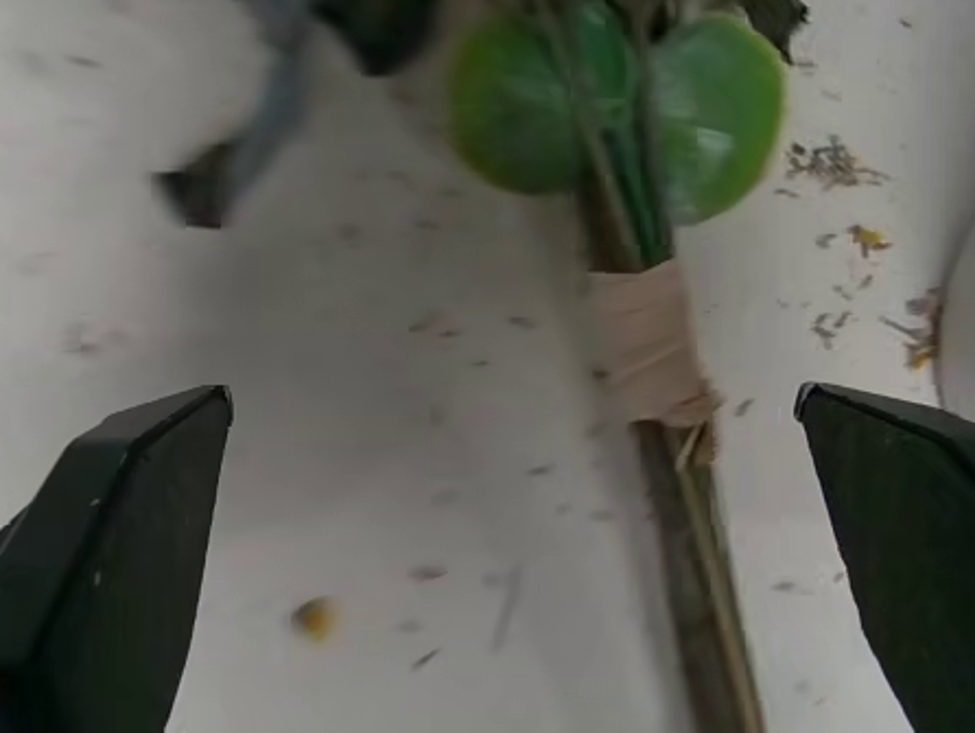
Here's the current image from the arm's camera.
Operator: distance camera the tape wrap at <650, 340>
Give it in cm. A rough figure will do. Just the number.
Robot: 12
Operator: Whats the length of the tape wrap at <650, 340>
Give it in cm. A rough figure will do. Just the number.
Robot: 2
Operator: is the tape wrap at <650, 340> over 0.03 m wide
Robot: No
